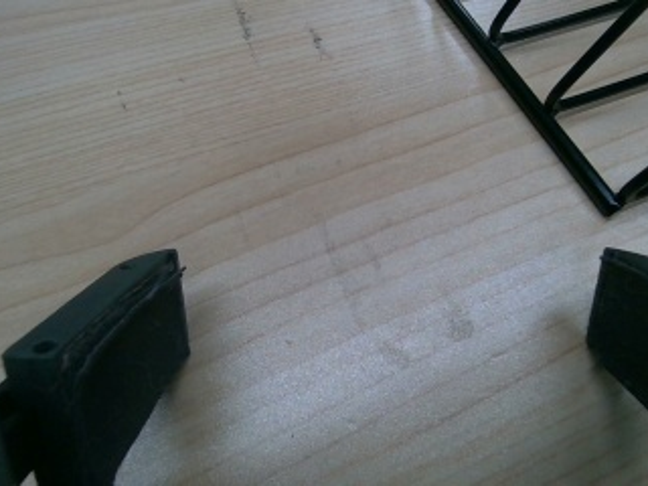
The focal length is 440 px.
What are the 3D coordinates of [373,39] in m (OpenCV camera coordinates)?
(0.017, -0.068, 0.146)

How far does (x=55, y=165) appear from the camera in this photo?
130 mm

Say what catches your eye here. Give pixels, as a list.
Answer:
- black wire rack [578,171]

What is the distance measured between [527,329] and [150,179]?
10.7cm

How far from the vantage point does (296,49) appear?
146 mm

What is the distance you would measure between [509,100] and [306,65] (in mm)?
65

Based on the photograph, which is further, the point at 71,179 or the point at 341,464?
the point at 71,179

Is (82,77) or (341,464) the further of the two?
(82,77)

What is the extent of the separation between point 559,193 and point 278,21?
0.108 meters

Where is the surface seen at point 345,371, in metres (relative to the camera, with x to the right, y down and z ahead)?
(0.005, 0.030, 0.101)

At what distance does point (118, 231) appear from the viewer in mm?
120

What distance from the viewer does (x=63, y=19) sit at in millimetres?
157

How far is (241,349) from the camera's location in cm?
10.4

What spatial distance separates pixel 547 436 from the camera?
0.092 metres

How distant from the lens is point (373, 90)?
0.137 m

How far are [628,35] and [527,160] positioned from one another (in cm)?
6.7

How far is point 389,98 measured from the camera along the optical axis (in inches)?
5.32
